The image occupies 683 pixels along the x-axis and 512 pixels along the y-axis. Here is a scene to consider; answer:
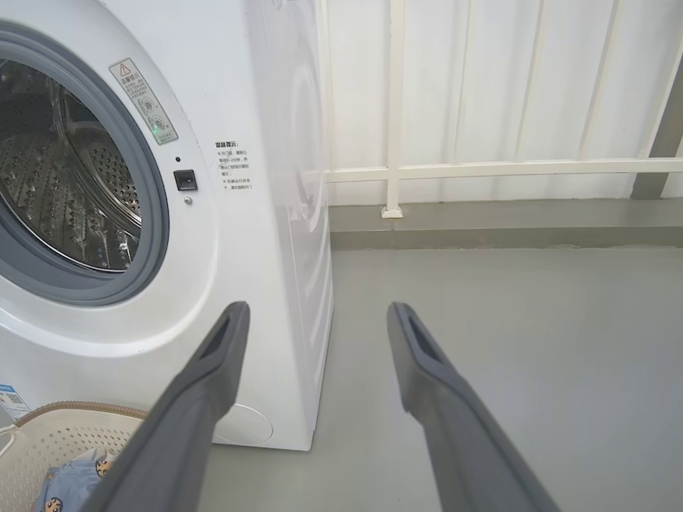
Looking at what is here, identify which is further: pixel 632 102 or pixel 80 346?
pixel 632 102

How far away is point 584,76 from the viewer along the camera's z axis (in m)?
1.003

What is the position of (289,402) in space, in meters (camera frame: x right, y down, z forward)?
(-0.070, 0.201, 0.469)

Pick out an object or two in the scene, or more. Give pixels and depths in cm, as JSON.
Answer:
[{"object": "white panelled wall", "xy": [493, 85], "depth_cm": 101.6}]

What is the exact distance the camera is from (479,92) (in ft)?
3.364

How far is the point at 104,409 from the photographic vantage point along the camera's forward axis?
18.56 inches

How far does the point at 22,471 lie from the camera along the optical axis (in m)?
0.440

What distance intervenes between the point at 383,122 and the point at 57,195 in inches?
33.43

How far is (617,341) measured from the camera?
2.373 ft

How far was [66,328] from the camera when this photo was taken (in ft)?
1.491

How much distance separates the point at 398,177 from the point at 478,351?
585mm

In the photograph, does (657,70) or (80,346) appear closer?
(80,346)

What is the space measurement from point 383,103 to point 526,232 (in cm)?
56.0

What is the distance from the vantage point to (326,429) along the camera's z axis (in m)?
0.580

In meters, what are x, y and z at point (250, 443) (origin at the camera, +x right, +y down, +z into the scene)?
(-0.142, 0.292, 0.527)

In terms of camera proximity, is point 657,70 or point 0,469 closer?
point 0,469

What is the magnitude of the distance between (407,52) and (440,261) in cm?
59.1

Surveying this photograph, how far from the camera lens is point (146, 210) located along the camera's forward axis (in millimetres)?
358
